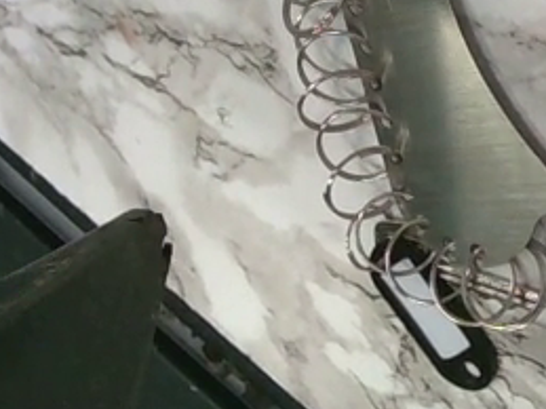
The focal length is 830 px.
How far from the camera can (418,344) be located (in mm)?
238

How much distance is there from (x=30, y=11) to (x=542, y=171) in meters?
0.215

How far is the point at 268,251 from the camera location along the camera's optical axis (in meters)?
0.276

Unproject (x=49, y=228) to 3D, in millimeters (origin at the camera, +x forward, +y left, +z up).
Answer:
(392, 96, -9)

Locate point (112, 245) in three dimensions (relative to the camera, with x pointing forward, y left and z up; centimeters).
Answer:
(13.3, 2.4, -0.6)

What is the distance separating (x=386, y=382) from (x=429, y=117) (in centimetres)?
9.3

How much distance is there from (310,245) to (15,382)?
0.160 metres

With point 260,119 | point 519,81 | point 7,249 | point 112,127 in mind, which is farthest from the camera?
point 7,249

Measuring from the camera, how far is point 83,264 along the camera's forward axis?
0.406ft

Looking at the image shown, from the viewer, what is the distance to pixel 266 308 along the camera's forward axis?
11.33 inches

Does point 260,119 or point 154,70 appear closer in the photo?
point 260,119

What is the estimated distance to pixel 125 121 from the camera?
30.6 centimetres

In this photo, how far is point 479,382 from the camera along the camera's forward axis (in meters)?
0.228

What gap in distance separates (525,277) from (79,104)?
189 millimetres

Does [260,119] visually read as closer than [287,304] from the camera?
Yes

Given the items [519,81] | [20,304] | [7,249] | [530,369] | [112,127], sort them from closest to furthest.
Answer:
1. [20,304]
2. [519,81]
3. [530,369]
4. [112,127]
5. [7,249]

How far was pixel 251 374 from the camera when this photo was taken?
0.312 m

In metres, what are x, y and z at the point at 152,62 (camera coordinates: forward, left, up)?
(0.281, 0.039, 0.047)

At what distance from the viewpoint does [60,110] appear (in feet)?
1.098

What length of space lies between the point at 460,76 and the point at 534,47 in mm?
22

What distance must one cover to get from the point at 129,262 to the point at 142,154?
0.559 feet

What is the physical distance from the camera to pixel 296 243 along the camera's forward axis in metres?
0.264

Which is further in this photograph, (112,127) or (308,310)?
(112,127)
